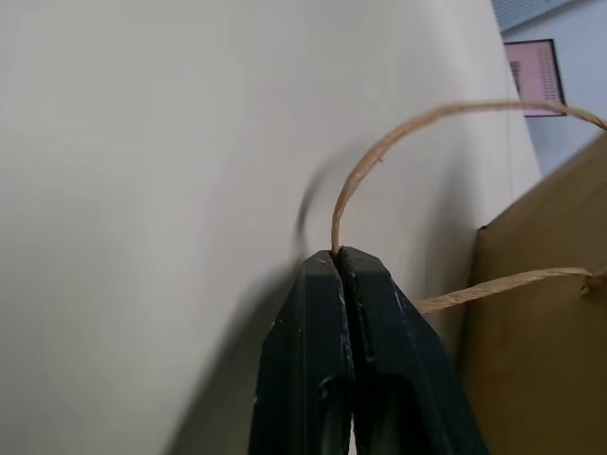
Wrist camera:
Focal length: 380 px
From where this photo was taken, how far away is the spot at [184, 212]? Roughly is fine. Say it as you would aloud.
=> three inches
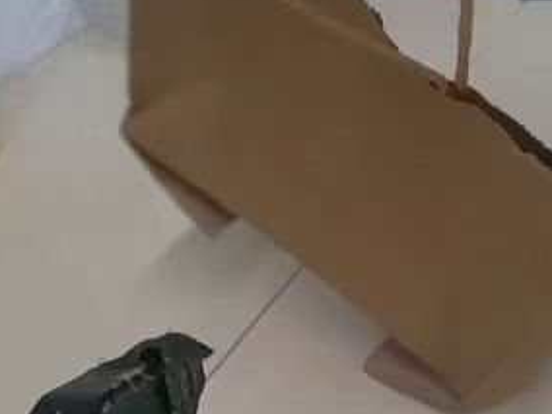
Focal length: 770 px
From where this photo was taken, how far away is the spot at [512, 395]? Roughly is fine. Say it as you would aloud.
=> twelve inches
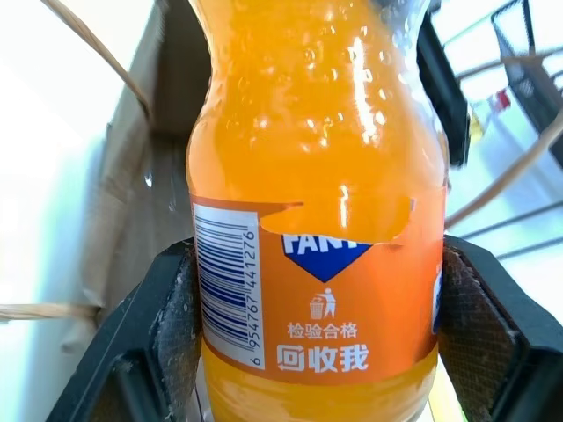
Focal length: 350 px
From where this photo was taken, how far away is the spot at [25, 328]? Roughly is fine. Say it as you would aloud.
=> seven inches
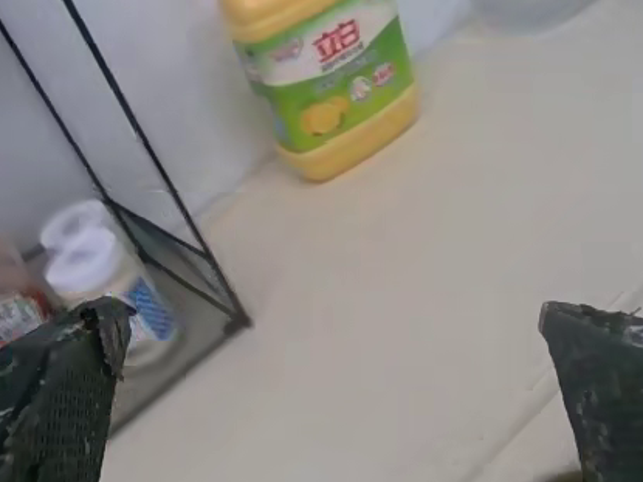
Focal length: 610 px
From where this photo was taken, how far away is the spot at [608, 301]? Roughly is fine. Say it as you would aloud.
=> fifteen inches
